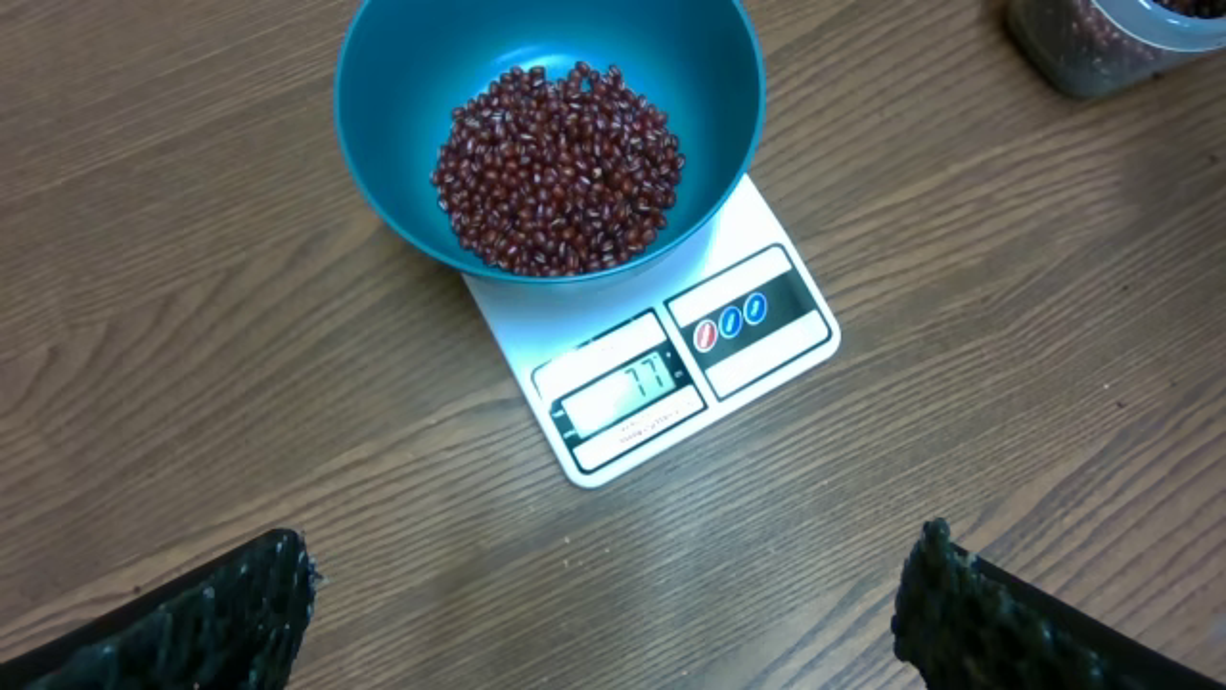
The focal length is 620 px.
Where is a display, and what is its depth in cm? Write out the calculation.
Location: (636, 384)
Edge pixels: (571, 419), (668, 368)
Span in the image = √((668 − 571)² + (419 − 368)²) = 110 px
True span ≈ 5.2 cm
Distance = focal length × true span / span in the image = 620 × 5.2 / 110 = 29.3 cm
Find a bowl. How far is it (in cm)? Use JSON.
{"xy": [428, 50], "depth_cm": 28.3}
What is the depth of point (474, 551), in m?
0.296
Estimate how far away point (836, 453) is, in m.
0.310
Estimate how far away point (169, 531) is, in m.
0.296
